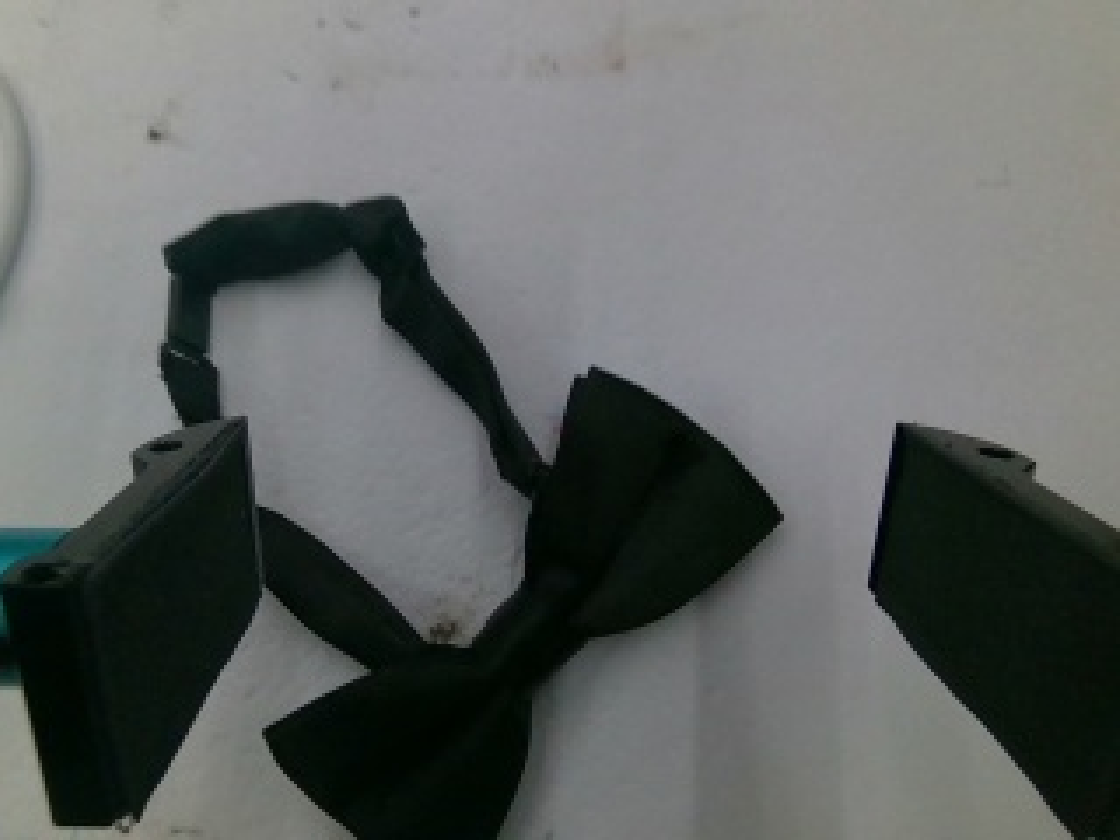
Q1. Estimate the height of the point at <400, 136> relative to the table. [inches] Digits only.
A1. 0.0

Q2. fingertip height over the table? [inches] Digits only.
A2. 1.9

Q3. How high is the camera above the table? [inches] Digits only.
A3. 6.3

